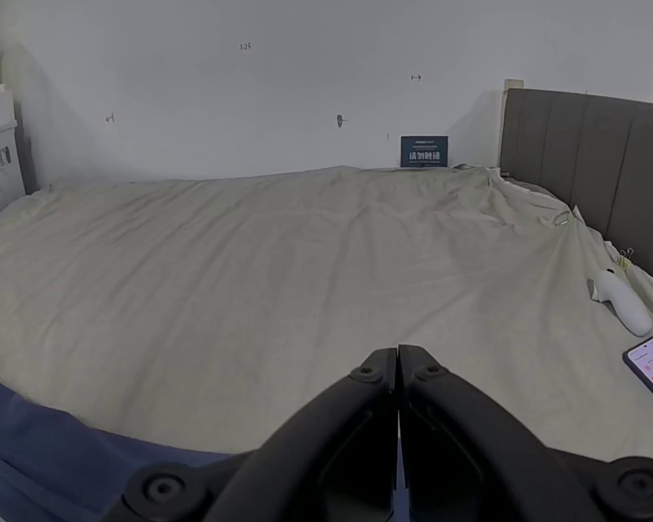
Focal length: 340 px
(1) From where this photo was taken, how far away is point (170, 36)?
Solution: 989 mm.
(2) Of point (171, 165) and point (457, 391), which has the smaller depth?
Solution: Point (457, 391) is closer.
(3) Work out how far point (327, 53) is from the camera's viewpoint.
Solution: Roughly 993 mm.
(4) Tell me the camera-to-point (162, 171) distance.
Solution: Point (162, 171) sits about 1249 mm away.
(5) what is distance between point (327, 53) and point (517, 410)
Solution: ~1129 mm
